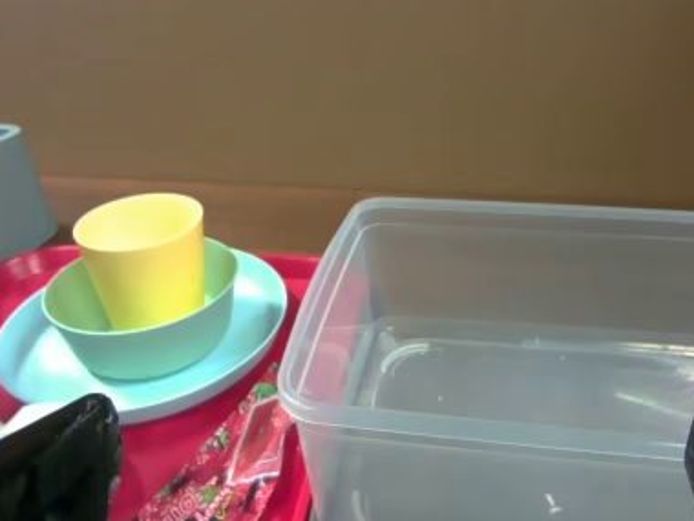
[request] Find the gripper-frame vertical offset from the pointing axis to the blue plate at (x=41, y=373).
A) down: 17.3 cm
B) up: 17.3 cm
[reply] A
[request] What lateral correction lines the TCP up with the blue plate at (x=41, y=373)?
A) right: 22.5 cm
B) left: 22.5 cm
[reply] B
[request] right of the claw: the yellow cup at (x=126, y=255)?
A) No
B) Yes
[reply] A
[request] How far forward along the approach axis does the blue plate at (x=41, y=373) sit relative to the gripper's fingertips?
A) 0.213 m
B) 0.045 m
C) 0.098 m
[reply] A
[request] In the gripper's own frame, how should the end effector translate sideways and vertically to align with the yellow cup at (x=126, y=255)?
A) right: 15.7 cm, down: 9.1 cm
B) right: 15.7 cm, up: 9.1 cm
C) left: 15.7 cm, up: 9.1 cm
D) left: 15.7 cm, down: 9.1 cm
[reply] D
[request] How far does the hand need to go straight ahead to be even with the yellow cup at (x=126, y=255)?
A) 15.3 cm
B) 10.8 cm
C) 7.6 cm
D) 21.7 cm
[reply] D
